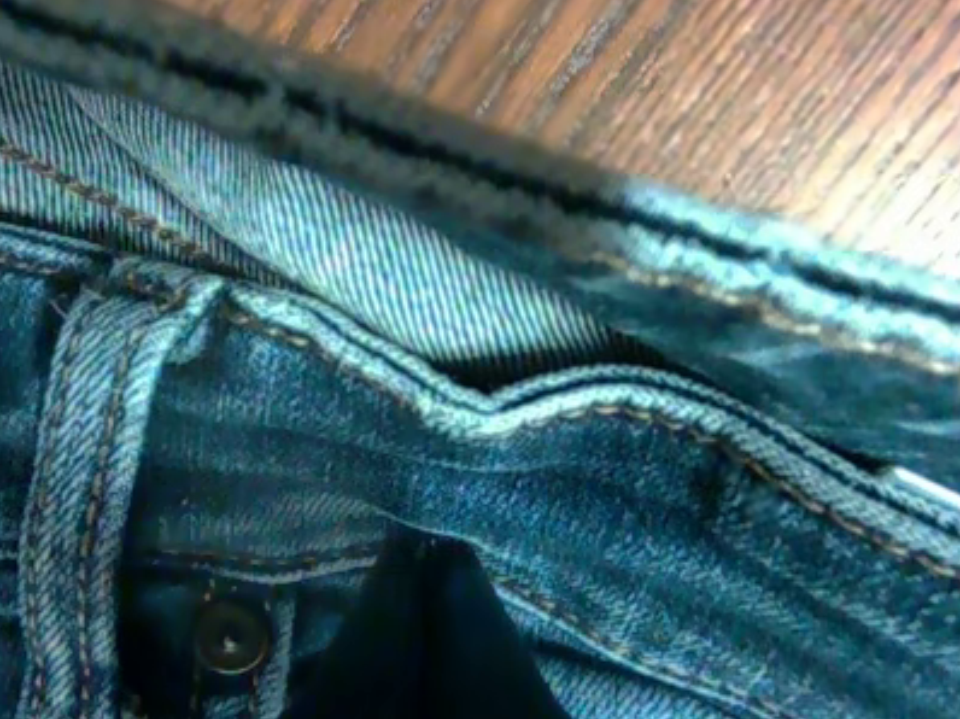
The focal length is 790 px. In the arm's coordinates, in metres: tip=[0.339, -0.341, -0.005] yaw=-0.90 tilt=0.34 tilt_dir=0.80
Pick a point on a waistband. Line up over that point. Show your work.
Waistband: at (457, 408)
Spot straight below the gripper: (425, 567)
Gap right in the picture ~ 0.004 m
Gap up in the picture ~ 0.021 m
Picture right, in the arm's axes = (cos(yaw), sin(yaw)) = (cos(-0.90), sin(-0.90)) = (0.622, -0.783)
Picture up, in the arm's axes = (-sin(yaw), cos(yaw)) = (0.783, 0.622)
Move = gap right * picture right + gap up * picture up = 0.004 * (0.622, -0.783) + 0.021 * (0.783, 0.622) = (0.019, 0.010) m
Goal = tip + move = (0.339, -0.341) + (0.019, 0.010) = (0.358, -0.331) m
Length of the move = sqrt(0.019**2 + 0.010**2) = 0.021 m
Lined up before moving (within 0.02 m)? 0.021 >= 0.02, so no
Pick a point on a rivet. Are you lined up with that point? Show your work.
Rivet: at (232, 638)
Spot straight below the gripper: (425, 567)
Gap right in the picture ~ -0.025 m
Gap up in the picture ~ -0.011 m
Picture right, in the arm's axes = (cos(yaw), sin(yaw)) = (cos(-0.90), sin(-0.90)) = (0.622, -0.783)
Picture up, in the arm's axes = (-sin(yaw), cos(yaw)) = (0.783, 0.622)
Move = gap right * picture right + gap up * picture up = -0.025 * (0.622, -0.783) + (-0.011) * (0.783, 0.622) = (-0.024, 0.013) m
Goal = tip + move = (0.339, -0.341) + (-0.024, 0.013) = (0.315, -0.328) m
Length of the move = sqrt((-0.024)**2 + 0.013**2) = 0.027 m
Lined up (within 0.02 m)? 0.027 >= 0.02, so no
